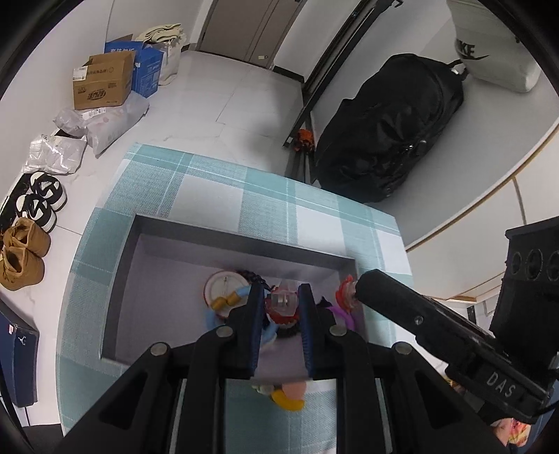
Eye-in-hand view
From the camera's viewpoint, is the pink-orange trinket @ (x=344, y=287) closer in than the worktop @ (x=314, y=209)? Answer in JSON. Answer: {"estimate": true}
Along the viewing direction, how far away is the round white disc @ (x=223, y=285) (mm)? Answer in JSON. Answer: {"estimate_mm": 172}
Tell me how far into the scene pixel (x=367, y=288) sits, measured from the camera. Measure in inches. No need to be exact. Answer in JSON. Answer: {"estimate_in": 4}
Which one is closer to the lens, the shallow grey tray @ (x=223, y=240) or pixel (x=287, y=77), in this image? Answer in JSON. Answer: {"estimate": "shallow grey tray @ (x=223, y=240)"}
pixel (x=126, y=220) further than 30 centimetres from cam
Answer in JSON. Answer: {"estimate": false}
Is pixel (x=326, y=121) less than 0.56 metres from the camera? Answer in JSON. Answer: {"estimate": false}
